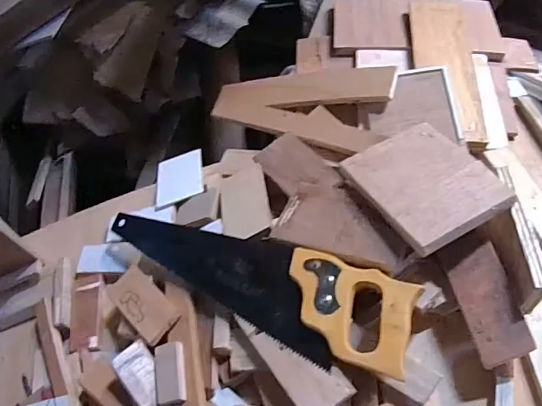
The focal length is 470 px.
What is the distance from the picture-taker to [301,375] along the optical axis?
1.411ft

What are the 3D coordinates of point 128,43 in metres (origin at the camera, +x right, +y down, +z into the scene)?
(-0.290, -0.318, 0.855)

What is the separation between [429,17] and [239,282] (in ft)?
1.797

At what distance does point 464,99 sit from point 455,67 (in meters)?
0.066

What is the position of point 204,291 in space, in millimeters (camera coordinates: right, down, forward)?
(-76, 96, 517)

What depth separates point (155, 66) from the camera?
899 millimetres

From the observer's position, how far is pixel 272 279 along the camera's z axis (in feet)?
1.578

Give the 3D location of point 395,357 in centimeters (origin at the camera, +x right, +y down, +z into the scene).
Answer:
(11.2, 14.0, 39.7)

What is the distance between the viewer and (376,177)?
0.496m

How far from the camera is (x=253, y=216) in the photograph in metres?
0.547

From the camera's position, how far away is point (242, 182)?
60.9 centimetres

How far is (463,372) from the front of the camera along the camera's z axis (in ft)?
1.435

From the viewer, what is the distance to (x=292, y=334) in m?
0.450

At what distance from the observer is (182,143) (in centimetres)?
111.3
